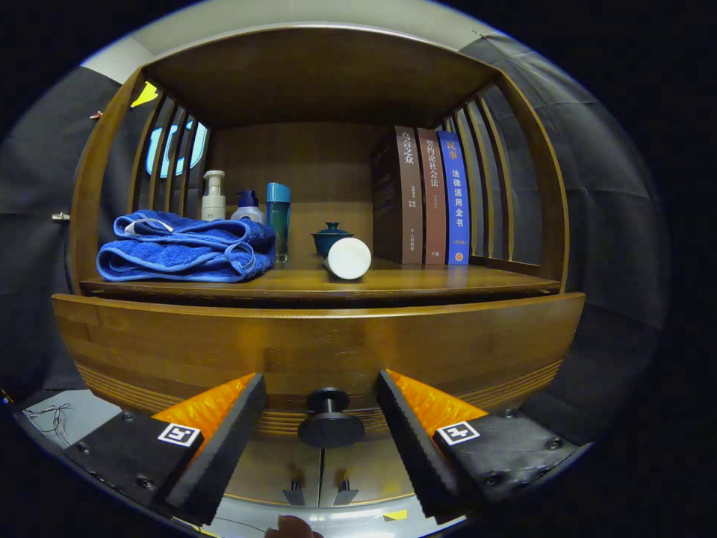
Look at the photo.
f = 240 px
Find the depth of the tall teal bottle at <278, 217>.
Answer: 35.9 centimeters
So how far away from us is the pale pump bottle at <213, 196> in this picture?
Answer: 34.5 centimeters
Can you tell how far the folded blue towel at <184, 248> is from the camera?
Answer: 17.7 centimeters
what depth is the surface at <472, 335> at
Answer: 15.2 centimeters
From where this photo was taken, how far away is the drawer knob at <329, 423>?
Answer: 10.3 centimeters
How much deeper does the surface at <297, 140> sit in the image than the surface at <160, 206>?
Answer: 18.4 centimeters
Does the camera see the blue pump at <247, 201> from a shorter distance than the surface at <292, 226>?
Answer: yes
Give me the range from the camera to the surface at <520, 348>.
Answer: 16.6 centimeters
